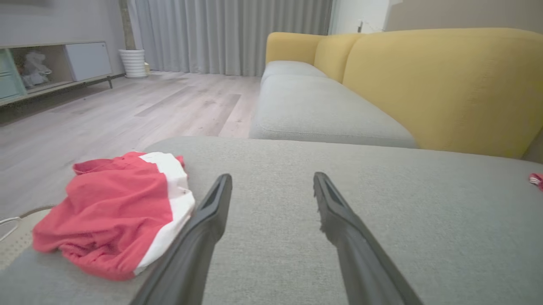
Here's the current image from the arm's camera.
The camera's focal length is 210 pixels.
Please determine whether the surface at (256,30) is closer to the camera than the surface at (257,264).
no
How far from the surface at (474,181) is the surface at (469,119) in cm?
33.5 centimetres
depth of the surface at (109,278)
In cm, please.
19.4 centimetres
